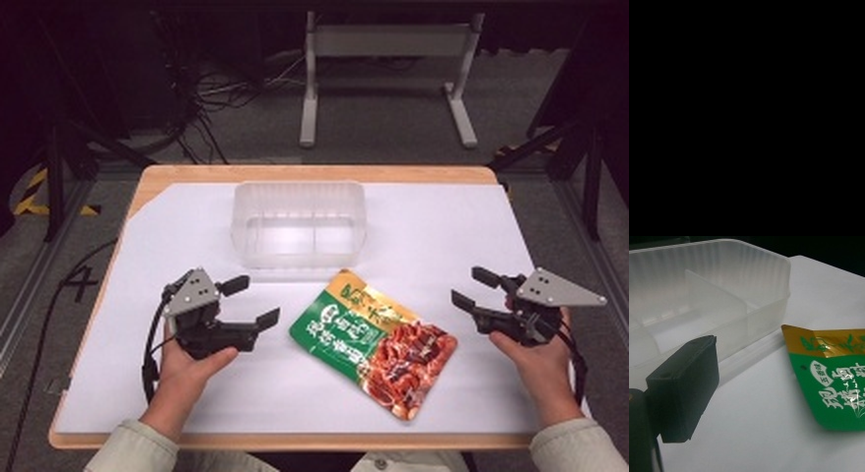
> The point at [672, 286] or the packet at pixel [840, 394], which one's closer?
The packet at pixel [840, 394].
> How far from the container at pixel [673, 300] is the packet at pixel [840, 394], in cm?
25.6 centimeters.
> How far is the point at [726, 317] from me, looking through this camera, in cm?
28.1 centimeters.
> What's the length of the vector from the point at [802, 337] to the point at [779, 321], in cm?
4.5 centimeters.
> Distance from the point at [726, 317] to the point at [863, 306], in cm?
27.0 centimeters.
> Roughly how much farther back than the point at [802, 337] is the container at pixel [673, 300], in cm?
4.4 centimeters.
